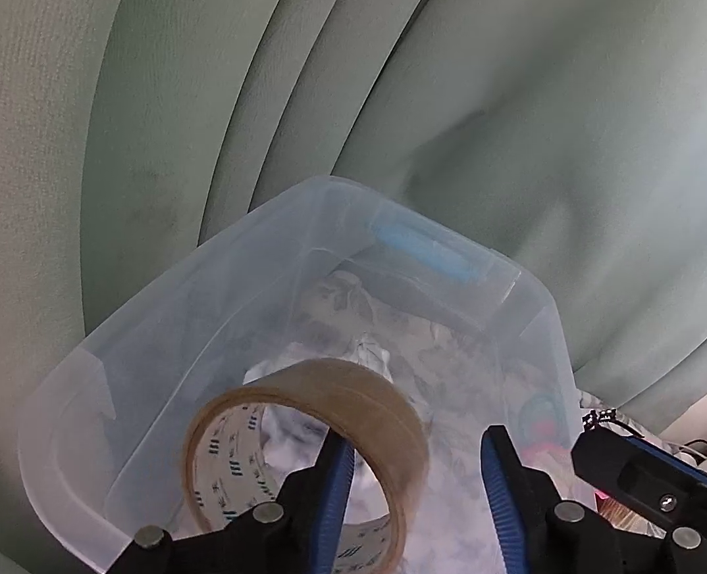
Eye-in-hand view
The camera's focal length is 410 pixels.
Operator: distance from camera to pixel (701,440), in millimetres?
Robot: Maybe 437 mm.
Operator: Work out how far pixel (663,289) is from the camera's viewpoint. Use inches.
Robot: Depth: 13.8 in.
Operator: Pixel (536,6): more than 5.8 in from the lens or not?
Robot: Yes.
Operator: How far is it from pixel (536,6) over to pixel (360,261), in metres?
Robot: About 0.294 m, straight-line.
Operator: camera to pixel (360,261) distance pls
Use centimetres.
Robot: I'd estimate 35.8 cm.
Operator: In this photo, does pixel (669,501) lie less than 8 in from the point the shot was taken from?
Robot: Yes.
